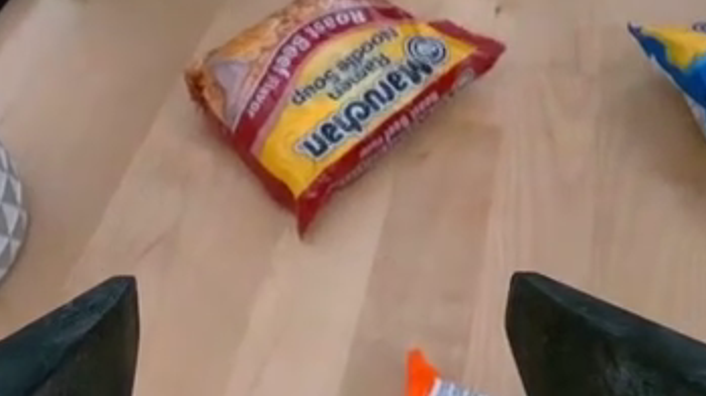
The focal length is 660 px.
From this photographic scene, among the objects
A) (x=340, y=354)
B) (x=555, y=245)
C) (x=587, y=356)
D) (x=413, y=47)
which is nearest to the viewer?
(x=587, y=356)

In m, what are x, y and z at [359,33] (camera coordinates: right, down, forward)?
(0.002, -0.084, 0.338)

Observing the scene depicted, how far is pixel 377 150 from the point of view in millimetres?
324

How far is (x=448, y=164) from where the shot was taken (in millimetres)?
338

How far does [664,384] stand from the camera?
75 millimetres

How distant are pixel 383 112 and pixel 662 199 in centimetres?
13.5

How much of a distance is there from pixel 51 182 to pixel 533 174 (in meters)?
0.251

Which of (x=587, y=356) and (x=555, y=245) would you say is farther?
(x=555, y=245)

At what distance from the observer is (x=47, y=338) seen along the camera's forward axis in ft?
0.244

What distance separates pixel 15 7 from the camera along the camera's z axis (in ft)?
1.421

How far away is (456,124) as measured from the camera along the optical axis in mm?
354

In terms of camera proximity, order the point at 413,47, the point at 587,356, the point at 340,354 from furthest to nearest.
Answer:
the point at 413,47 > the point at 340,354 > the point at 587,356

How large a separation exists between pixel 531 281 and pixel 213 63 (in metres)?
0.261

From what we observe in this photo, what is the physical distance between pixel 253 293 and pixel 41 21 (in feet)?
0.866

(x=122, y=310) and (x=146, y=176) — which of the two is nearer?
(x=122, y=310)

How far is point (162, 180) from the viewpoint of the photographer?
1.108 ft

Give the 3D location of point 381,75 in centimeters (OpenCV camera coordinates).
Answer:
(1.3, -6.1, 32.8)

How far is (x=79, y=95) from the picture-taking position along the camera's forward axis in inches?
14.86

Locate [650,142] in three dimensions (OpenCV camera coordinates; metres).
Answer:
(0.145, -0.028, 0.343)

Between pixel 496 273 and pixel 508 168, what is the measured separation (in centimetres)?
6.1

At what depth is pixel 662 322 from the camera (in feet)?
0.941
